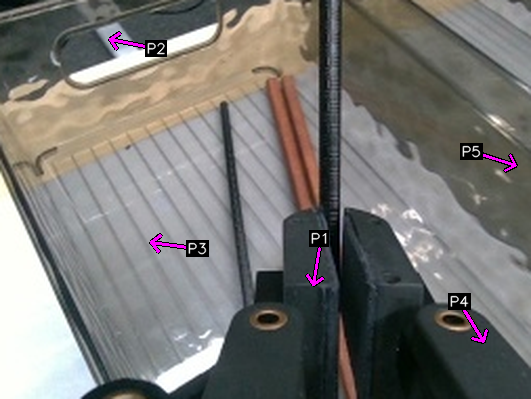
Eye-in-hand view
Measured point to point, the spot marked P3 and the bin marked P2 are 1.189 m apart.
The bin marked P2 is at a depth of 1.257 m.
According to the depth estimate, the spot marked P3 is 0.217 m from the camera.
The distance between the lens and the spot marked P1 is 0.076 m.
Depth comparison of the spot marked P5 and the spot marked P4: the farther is the spot marked P5.
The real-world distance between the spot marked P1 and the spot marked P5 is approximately 0.125 m.
